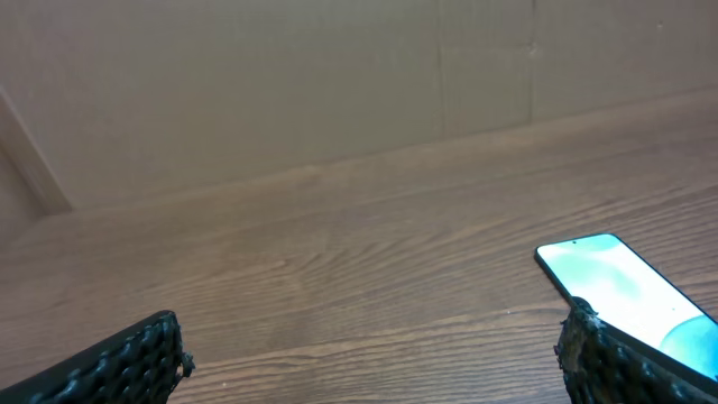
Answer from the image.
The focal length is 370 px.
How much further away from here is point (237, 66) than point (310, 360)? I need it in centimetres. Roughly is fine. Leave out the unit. 25
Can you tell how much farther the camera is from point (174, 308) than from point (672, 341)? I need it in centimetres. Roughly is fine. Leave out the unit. 13
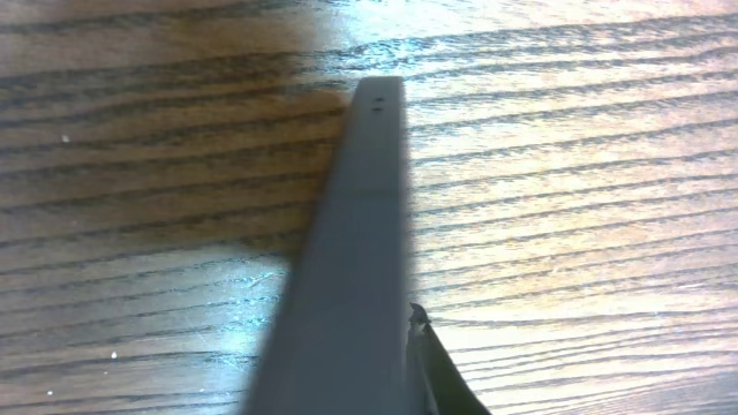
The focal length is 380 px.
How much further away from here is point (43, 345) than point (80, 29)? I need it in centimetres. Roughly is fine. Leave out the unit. 2
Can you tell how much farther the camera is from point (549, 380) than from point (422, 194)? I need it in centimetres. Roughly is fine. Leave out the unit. 4
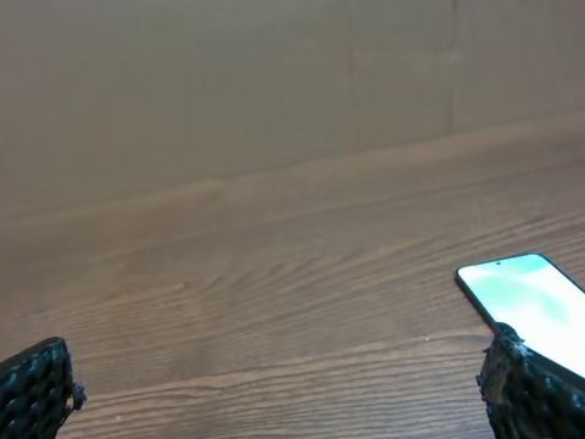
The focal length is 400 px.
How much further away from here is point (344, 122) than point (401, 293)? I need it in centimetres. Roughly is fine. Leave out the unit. 25
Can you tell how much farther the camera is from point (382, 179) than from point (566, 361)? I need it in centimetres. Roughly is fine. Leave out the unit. 26
